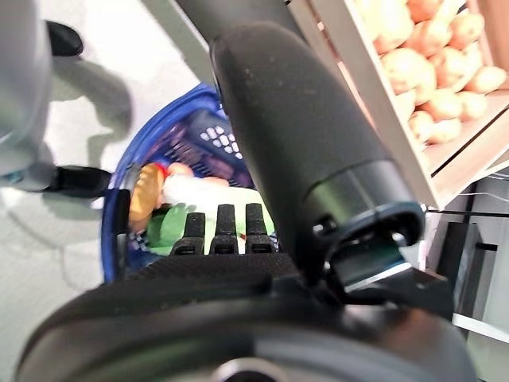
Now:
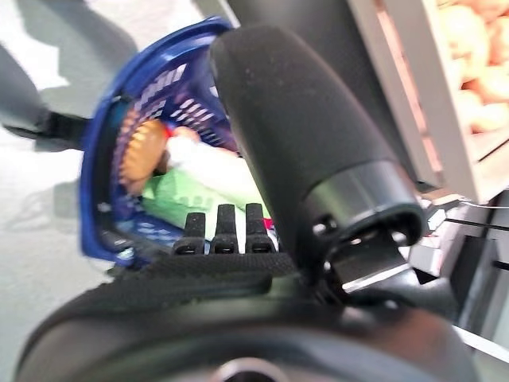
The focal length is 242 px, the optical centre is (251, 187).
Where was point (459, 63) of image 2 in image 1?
[409, 93]
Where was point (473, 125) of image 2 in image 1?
[429, 139]
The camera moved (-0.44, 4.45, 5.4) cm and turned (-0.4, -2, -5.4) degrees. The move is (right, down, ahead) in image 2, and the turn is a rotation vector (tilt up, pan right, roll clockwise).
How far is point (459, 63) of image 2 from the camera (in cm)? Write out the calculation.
Same point in image 1: (409, 93)
Lens distortion: small
With the camera's turn undone = (409, 93) rotated by (0.4, 2, 5.4) degrees = (430, 105)
Disparity in y = 105 - 63 = 42 px
Pixels from centre = 105 - 187 = -82 px
Depth = (focal length * move down - pixels from centre * move ahead) / disparity = (242 * 4.45 - (-82) * 5.4) / 42 = (1076.9 - (-442.8)) / 42 = 1519.7 / 42 = 36.2 cm
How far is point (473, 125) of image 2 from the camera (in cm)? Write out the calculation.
Same point in image 1: (429, 139)
Lens distortion: small
With the camera's turn undone = (429, 139) rotated by (0.4, 2, 5.4) degrees = (447, 154)
Disparity in y = 154 - 125 = 29 px
Pixels from centre = 154 - 187 = -33 px
Depth = (focal length * move down - pixels from centre * move ahead) / disparity = (242 * 4.45 - (-33) * 5.4) / 29 = (1076.9 - (-178.2)) / 29 = 1255.1 / 29 = 43.3 cm
